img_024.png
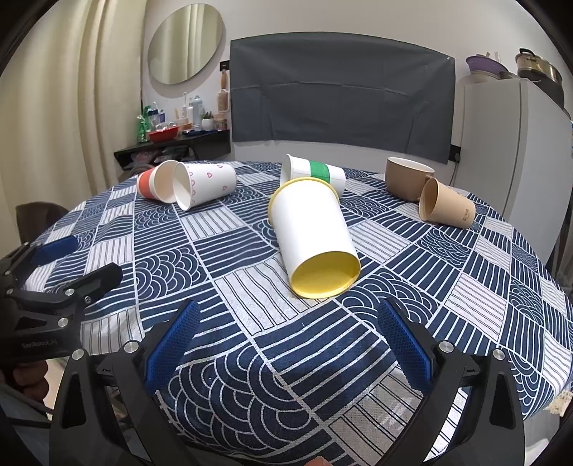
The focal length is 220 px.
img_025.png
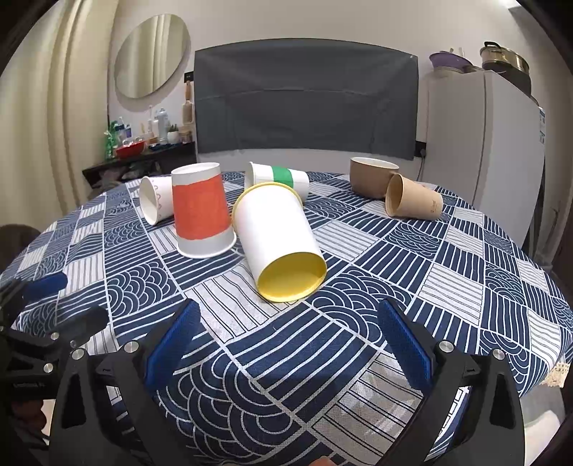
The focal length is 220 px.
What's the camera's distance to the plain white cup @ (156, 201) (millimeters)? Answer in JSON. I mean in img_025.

{"estimate_mm": 264}

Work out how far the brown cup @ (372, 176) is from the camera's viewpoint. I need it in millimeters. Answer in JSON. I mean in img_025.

{"estimate_mm": 363}

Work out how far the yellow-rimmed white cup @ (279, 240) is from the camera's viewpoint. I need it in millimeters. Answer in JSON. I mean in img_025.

{"estimate_mm": 153}

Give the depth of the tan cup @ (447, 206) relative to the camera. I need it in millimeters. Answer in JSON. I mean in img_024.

{"estimate_mm": 257}

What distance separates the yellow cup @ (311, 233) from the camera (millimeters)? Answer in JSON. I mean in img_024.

{"estimate_mm": 156}

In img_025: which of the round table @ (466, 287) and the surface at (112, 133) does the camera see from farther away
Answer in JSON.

{"estimate": "surface at (112, 133)"}

